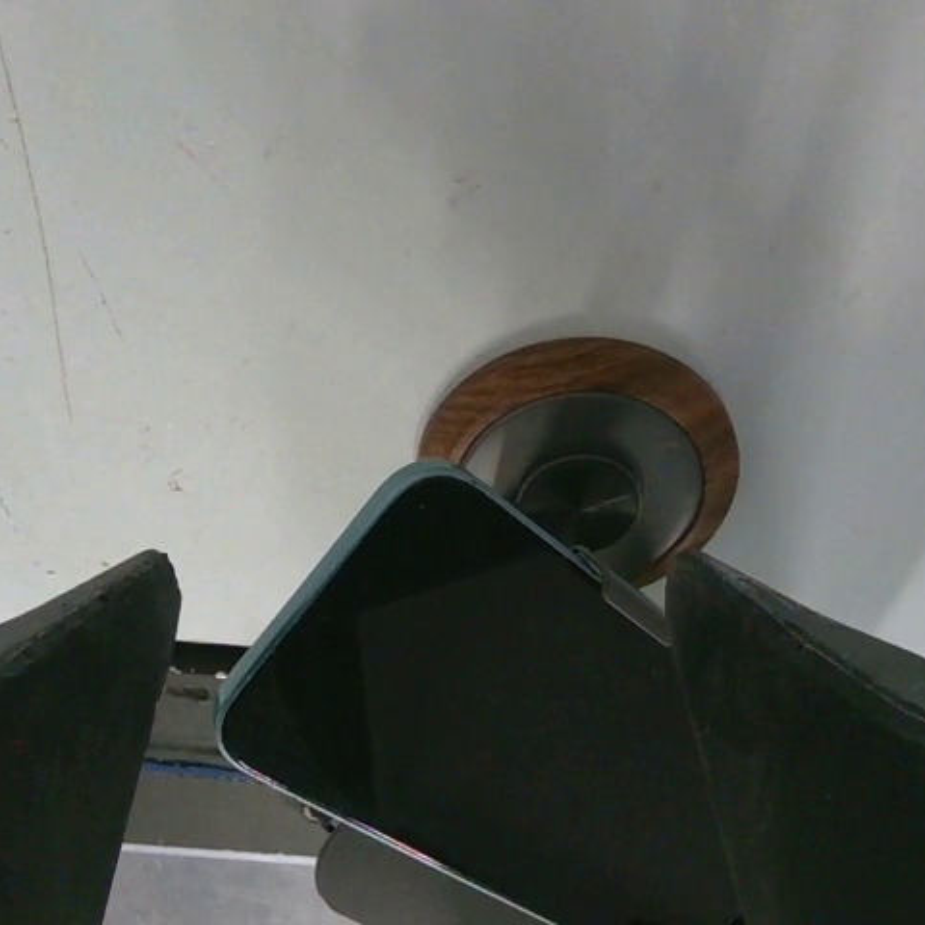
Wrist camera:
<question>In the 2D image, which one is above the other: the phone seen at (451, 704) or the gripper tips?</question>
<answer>The gripper tips.</answer>
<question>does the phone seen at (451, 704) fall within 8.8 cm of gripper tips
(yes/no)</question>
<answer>Yes.</answer>
